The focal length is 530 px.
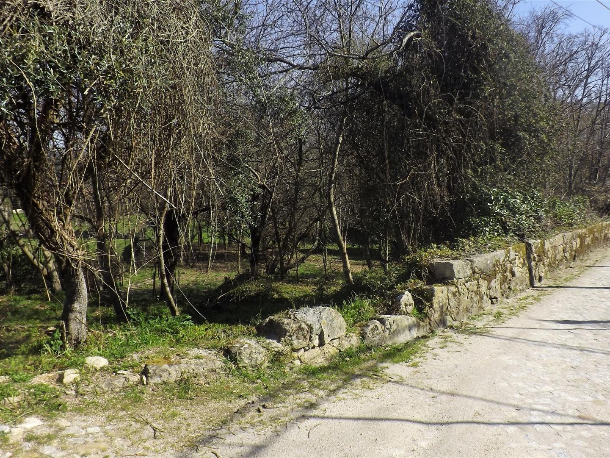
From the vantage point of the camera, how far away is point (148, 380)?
15.3 feet

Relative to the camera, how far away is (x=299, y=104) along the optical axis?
37.1 ft

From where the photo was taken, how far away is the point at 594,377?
5.15m

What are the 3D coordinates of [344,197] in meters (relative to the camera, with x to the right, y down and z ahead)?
(1.01, -0.80, 13.24)

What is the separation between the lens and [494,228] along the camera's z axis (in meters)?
10.3

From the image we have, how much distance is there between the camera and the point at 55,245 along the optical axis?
223 inches

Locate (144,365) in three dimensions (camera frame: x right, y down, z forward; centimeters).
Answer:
(-145, 123, 481)

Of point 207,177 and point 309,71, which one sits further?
point 309,71

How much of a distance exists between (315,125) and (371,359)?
7.54 metres

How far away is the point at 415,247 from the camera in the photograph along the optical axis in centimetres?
1098

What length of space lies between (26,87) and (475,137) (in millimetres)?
8546

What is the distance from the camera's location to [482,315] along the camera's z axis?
7.93 m

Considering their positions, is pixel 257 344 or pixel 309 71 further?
pixel 309 71

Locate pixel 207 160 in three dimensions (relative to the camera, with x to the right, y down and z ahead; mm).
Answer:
(-1305, -917, 7117)

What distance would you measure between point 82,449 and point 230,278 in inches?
378

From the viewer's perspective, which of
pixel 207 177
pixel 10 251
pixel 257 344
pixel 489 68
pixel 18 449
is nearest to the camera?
pixel 18 449

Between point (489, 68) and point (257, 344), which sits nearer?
point (257, 344)

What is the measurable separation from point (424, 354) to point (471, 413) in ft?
5.31

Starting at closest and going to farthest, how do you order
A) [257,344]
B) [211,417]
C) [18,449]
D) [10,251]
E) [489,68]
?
1. [18,449]
2. [211,417]
3. [257,344]
4. [489,68]
5. [10,251]

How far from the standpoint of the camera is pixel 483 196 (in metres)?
10.7

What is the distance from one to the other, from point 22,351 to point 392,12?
10.3m

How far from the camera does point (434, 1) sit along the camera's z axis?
10858mm

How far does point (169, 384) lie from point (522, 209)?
881 centimetres
